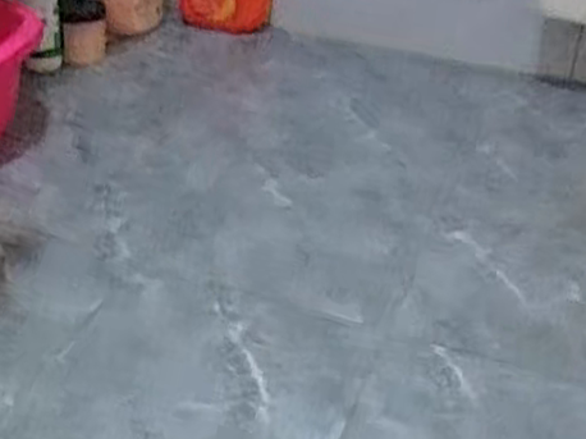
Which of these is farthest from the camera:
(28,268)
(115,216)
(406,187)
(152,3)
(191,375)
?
(152,3)

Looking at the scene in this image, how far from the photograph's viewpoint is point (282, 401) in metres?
0.891

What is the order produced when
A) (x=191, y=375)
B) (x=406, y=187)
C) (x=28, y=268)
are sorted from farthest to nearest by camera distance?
(x=406, y=187) > (x=28, y=268) > (x=191, y=375)

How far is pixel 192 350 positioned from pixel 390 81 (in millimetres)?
838

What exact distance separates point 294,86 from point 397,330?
631 mm

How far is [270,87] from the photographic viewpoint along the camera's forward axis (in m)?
1.499

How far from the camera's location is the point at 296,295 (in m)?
1.042

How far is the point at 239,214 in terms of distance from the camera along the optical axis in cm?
115.9

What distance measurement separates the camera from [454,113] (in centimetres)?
148.4

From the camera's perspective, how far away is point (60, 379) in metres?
0.889

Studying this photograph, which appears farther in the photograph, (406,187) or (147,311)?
(406,187)

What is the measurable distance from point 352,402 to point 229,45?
3.002 feet

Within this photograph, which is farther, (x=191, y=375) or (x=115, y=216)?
(x=115, y=216)

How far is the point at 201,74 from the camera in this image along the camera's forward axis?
60.40 inches

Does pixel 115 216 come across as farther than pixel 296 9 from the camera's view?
No

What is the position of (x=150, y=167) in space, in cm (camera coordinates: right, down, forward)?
(-19.6, -7.2, 125.8)

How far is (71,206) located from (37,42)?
0.375 m

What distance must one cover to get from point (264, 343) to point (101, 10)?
32.72 inches

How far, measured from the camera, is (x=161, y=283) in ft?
3.378

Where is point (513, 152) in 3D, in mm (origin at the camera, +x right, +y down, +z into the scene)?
(327, -99, 1388)

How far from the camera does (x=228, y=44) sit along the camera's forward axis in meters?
1.652

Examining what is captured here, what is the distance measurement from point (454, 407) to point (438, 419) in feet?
0.080

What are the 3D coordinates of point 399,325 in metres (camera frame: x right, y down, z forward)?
(0.116, 0.116, 1.012)
